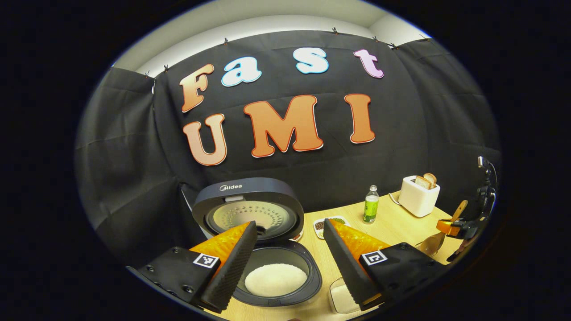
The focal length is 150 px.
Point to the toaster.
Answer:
(418, 196)

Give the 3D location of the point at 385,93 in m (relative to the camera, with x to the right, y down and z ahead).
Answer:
(0.589, -0.468, 0.593)

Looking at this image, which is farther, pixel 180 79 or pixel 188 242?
pixel 188 242

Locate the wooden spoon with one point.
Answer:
(435, 240)

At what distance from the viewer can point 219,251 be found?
0.078 meters

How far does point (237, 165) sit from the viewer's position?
0.765 m

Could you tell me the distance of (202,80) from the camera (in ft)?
2.132

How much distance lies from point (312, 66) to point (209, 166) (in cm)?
89.3

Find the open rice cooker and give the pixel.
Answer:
(276,272)

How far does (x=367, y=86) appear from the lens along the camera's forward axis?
590 millimetres

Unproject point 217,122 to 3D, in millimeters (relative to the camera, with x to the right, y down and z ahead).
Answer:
(-385, -265, 713)

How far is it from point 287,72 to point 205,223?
81.4 cm

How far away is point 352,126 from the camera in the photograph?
2.145 feet

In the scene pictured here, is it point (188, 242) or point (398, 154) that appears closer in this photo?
point (398, 154)

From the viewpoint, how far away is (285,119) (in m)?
0.674

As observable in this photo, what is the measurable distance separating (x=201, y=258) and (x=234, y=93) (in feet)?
2.708

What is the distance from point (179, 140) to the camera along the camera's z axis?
0.771 metres

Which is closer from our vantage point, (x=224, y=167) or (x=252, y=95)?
(x=252, y=95)

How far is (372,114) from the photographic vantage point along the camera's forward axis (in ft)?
2.062

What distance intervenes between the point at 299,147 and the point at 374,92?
0.583 m
